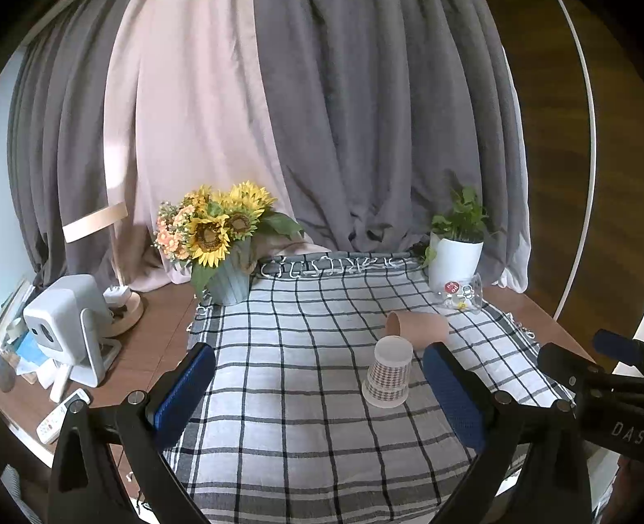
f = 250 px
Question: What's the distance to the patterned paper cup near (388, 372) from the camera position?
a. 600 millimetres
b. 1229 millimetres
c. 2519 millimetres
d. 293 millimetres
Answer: d

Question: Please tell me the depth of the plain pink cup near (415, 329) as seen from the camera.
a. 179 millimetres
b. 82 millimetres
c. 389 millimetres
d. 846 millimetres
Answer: c

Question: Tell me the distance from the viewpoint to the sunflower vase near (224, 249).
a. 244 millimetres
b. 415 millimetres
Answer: b

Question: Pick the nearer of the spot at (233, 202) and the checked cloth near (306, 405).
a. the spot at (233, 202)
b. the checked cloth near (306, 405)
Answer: b

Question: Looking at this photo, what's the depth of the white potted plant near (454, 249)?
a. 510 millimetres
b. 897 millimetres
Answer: a

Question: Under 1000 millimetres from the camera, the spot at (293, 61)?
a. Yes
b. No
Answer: a

